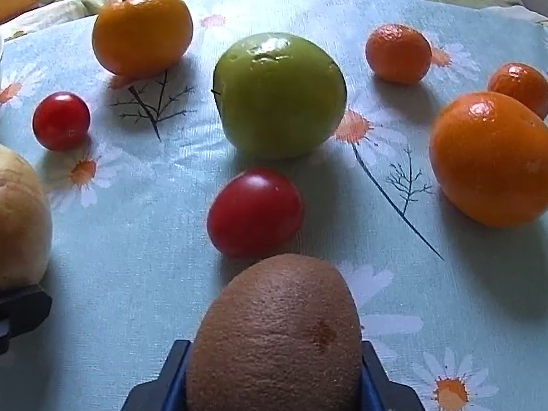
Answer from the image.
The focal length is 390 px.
Accounting for perspective, the smaller of the small red cherry tomato near (256, 212) and the brown kiwi is the small red cherry tomato.
Considering only the image's vertical axis, the way the brown kiwi lies from the small red cherry tomato near (256, 212) is down.
